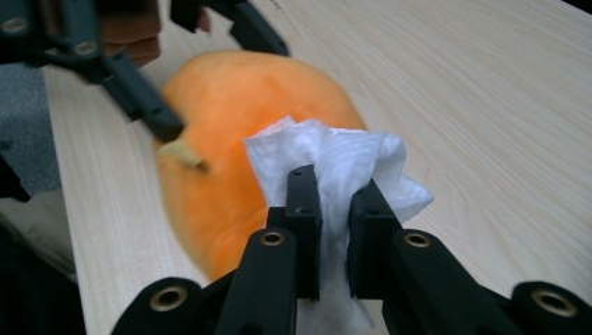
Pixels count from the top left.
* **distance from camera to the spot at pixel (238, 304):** 2.0 inches
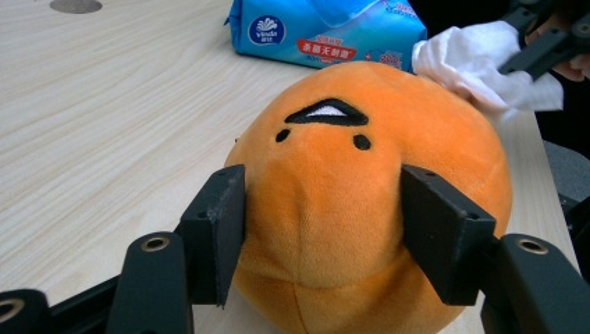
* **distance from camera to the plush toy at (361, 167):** 3.4 inches
